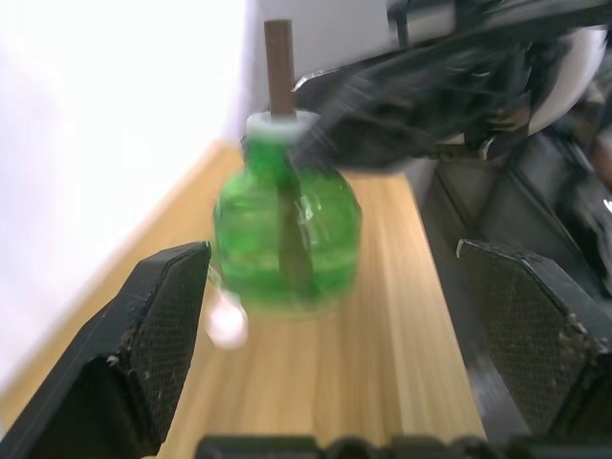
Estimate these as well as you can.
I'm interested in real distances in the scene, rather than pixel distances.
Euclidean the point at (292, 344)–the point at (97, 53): 24.5 centimetres
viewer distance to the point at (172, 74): 38.3 centimetres
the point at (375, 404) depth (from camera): 23.8 centimetres
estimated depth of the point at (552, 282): 7.1 centimetres
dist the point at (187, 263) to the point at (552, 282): 7.6 centimetres
